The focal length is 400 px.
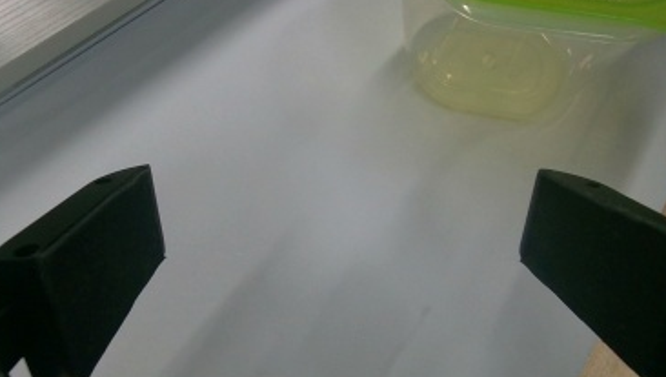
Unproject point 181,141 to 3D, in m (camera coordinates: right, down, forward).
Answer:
(-0.063, -0.020, 0.161)

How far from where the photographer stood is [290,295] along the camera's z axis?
5.12 inches

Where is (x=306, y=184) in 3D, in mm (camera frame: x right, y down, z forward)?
(-10, -1, 152)

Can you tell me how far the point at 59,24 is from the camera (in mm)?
174

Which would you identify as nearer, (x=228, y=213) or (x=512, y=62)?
(x=228, y=213)

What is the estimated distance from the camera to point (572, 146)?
0.163 meters

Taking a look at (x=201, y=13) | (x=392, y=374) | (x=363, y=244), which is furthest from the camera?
(x=201, y=13)

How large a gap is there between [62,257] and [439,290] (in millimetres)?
108

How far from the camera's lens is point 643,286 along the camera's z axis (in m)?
0.067

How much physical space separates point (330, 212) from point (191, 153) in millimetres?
62

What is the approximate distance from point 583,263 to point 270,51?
157mm

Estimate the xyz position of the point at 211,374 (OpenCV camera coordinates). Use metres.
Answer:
(-0.037, 0.056, 0.117)

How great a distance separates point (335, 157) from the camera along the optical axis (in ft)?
0.519

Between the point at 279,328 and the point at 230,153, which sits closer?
the point at 279,328

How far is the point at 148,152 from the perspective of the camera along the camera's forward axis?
15.8 cm

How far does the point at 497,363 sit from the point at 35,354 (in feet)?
0.387

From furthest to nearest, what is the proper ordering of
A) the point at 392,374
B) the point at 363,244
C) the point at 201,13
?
the point at 201,13 > the point at 363,244 > the point at 392,374

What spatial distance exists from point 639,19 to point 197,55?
212 mm

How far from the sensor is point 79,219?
2.66 inches

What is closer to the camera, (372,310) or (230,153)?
(372,310)

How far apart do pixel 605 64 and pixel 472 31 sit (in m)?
0.061

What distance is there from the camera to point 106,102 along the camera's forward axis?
0.171m

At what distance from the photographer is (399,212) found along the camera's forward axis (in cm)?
14.7
